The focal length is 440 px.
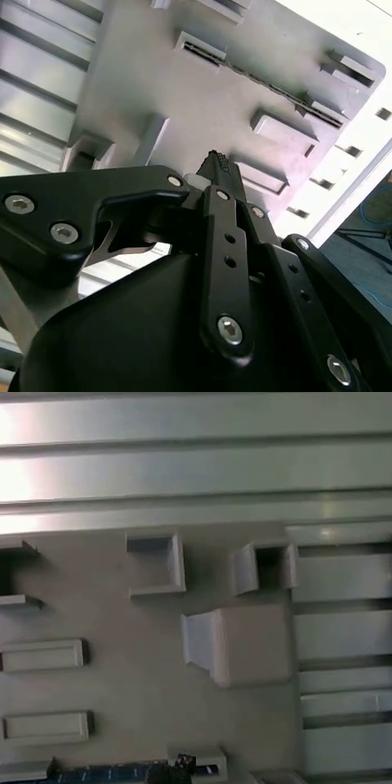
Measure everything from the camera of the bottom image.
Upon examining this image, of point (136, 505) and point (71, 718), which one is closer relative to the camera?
point (71, 718)

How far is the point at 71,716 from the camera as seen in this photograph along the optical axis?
26.9 centimetres

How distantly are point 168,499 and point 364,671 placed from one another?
0.181 metres

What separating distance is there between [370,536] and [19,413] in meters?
0.260

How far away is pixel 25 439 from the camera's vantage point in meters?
0.295

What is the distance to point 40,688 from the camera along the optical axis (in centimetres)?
27.6

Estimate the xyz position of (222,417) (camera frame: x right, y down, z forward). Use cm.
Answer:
(1.7, -11.9, 31.7)

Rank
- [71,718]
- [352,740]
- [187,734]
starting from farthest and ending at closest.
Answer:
[352,740] → [187,734] → [71,718]

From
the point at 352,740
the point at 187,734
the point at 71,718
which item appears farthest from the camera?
the point at 352,740

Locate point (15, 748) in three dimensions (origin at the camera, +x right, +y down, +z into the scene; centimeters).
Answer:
(-11.8, 10.4, 26.9)

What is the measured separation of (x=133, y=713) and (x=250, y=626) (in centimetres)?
15.6

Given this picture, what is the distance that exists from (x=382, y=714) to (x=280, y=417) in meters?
0.222

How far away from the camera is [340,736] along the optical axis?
0.312 m

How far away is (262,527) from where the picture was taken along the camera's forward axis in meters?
0.313

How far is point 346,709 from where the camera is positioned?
315 millimetres

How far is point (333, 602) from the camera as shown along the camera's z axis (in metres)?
0.320

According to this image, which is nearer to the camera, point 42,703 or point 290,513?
point 42,703

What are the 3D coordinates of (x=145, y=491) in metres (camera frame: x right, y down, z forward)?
(-0.035, -0.067, 0.304)

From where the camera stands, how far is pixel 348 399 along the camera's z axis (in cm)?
33.3

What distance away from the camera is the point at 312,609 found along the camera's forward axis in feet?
1.043

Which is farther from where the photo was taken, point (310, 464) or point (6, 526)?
point (310, 464)

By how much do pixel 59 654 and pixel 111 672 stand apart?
0.036m

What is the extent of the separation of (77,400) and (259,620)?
0.749 ft
